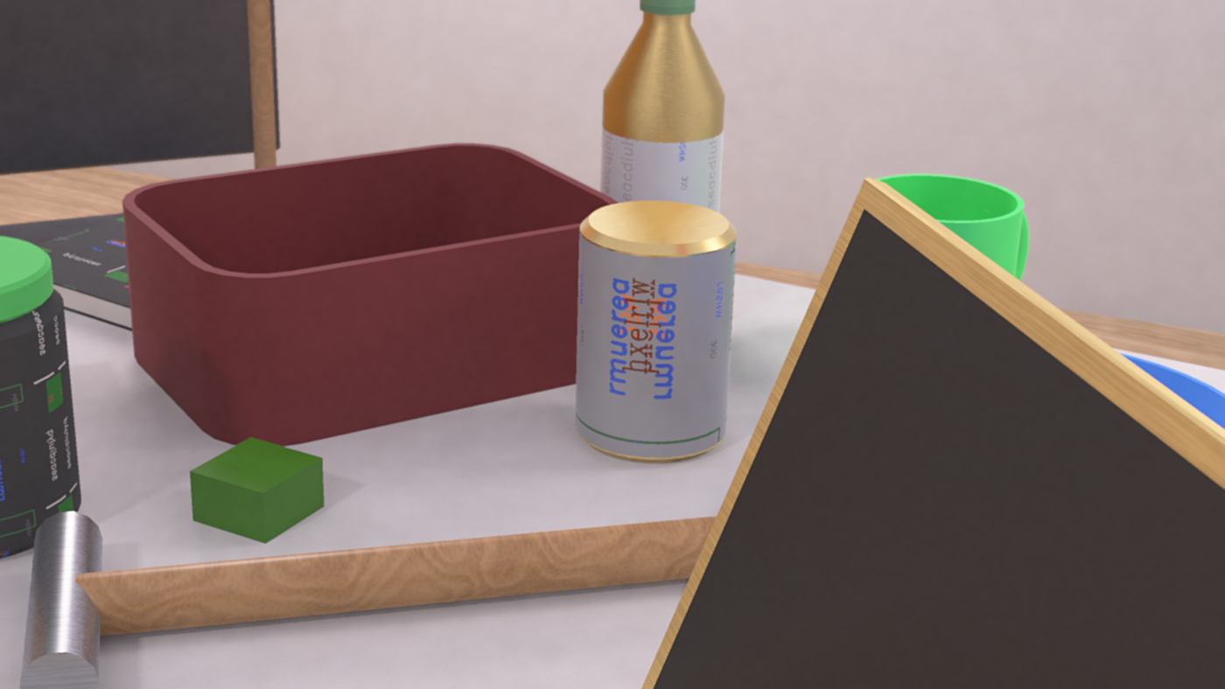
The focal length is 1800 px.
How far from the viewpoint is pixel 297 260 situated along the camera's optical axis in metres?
1.013

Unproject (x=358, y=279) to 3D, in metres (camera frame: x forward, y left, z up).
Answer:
(0.849, 0.120, 0.031)

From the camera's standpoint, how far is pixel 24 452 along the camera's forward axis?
73.6 cm

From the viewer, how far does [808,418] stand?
1.898ft

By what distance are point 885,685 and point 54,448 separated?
402 mm

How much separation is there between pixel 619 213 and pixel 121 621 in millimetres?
304

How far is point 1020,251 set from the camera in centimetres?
99.9

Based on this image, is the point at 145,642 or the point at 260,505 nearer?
the point at 145,642

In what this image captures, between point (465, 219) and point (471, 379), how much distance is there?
0.182 meters

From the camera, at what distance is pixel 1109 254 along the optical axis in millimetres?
3278

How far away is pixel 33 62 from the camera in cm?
212.4

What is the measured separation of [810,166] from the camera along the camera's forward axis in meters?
3.424

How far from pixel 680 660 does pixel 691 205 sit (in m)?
0.307

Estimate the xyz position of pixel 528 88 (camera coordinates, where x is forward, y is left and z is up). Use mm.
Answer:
(3578, 167, 510)

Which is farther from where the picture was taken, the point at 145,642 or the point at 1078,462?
the point at 145,642

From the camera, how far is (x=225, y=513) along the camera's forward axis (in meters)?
0.775

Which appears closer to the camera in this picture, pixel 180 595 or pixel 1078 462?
pixel 1078 462
